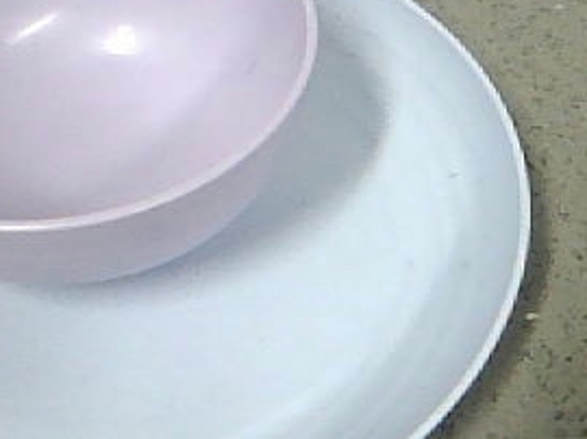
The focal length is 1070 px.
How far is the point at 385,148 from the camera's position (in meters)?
0.334

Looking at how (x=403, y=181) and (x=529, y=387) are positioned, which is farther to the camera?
(x=403, y=181)

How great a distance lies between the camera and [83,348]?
11.57 inches

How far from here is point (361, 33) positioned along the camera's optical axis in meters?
0.349

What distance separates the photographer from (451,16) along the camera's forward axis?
1.263 feet

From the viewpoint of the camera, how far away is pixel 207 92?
1.107 feet

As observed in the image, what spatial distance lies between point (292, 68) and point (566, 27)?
136 millimetres

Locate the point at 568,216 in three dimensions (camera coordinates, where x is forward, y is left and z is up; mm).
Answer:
(327, -85, 1)

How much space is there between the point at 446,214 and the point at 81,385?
0.372ft

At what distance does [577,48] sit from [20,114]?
7.36 inches

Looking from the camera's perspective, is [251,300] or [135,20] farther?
[135,20]

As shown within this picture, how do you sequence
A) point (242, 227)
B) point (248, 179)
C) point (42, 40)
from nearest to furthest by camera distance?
point (248, 179) < point (242, 227) < point (42, 40)

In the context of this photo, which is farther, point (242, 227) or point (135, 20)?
point (135, 20)

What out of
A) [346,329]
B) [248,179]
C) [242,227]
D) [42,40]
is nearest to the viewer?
[248,179]

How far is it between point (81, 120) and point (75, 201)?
0.093 ft

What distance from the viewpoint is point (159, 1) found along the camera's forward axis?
34.2 cm

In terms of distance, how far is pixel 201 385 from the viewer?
287 millimetres

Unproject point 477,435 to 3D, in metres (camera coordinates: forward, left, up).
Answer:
(0.280, -0.048, -0.057)

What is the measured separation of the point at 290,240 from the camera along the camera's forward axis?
31.6 centimetres

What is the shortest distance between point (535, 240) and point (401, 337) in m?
0.059

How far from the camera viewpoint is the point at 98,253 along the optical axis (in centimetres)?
25.9

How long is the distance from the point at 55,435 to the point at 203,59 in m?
0.126

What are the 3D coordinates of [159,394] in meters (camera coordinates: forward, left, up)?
(0.285, 0.035, -0.046)
